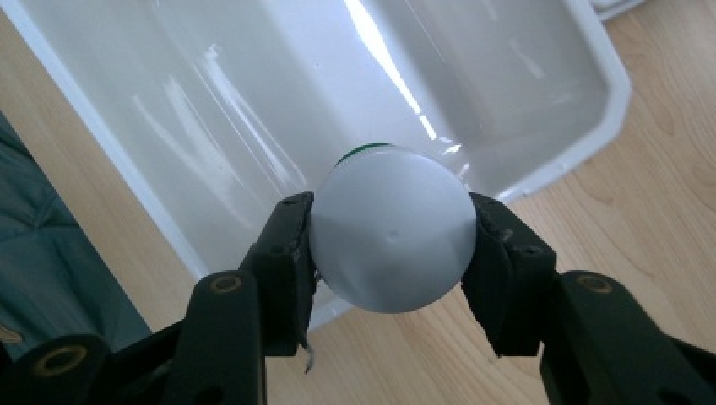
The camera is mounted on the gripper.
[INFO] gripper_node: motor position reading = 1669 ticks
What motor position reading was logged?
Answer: The logged motor position reading was 1669 ticks.
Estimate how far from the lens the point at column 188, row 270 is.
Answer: 0.275 metres
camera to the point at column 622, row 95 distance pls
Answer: 0.246 metres
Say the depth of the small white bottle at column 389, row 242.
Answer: 0.088 metres
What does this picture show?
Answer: A black two-fingered gripper holds a round white object over a white plastic tray on a wood-grain surface.
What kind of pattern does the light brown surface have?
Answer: Wood grain
